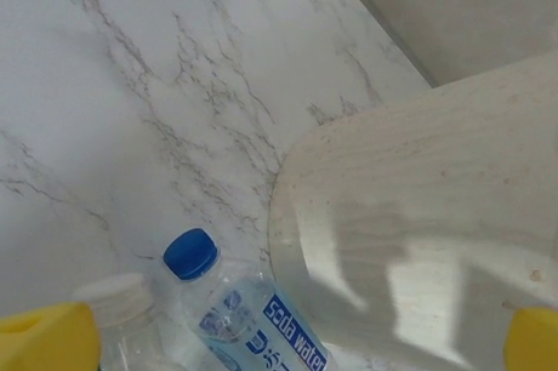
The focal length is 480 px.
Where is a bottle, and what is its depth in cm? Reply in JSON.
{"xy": [238, 310], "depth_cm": 30.8}
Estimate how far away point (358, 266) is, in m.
0.331
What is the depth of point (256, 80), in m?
0.410
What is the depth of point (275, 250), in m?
0.394
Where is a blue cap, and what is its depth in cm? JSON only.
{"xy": [192, 254], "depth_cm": 30.1}
